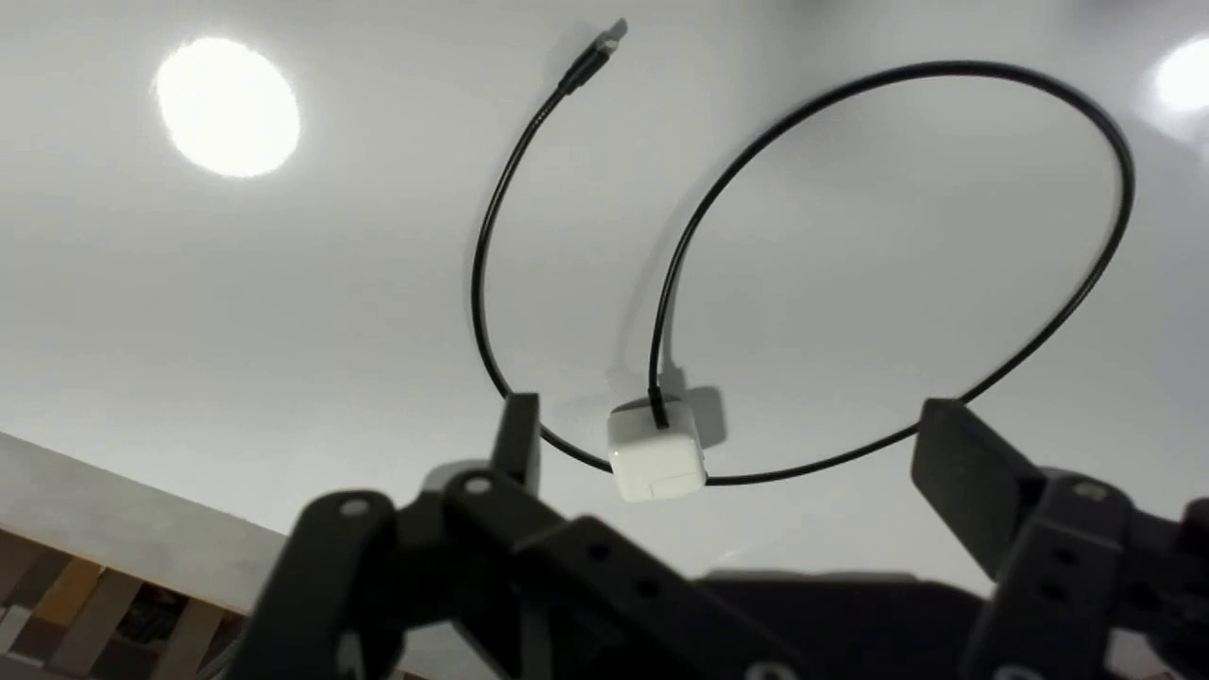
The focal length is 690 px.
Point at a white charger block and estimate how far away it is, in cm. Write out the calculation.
Location: (656, 459)
Edge pixels: (646, 400), (663, 498)
Size in pixels = √((663 - 646)² + (498 - 400)²) = 99 px
Physical size ≈ 5.2 cm
Depth = focal length · physical size / size in pixels = 690 · 5.2 / 99 = 36.2 cm
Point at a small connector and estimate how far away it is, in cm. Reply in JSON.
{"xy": [593, 58], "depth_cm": 24.5}
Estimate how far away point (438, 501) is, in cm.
11.4
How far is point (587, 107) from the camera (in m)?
0.258
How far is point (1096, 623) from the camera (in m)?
0.079
